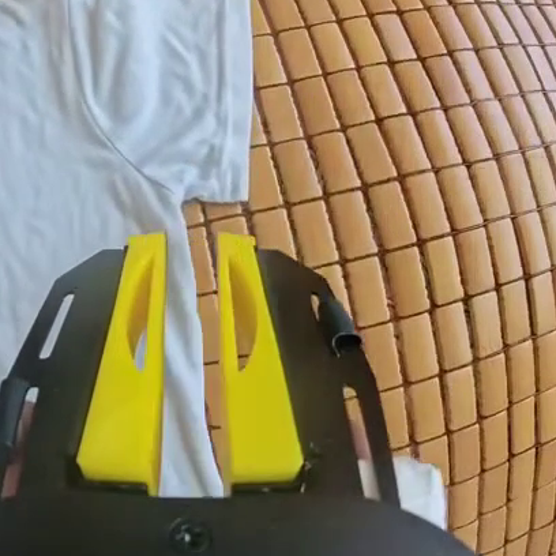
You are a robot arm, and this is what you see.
The camera sees the spot at pixel 427,85 at a depth of 227 mm.
The spot at pixel 353,299 and the spot at pixel 477,353 are 89 mm apart.
The distance between the lens and the spot at pixel 295,4 is 223 mm.
The spot at pixel 506,286 lies at roughly 226 mm from the camera.
As far as I can tell, the spot at pixel 353,299 is 221 mm from the camera.
Looking through the camera, the spot at pixel 477,353 is about 225 mm away.
The spot at pixel 427,85 and the spot at pixel 439,331 sit about 154 mm from each other.
Looking through the camera, the spot at pixel 270,209 is about 219 mm away.
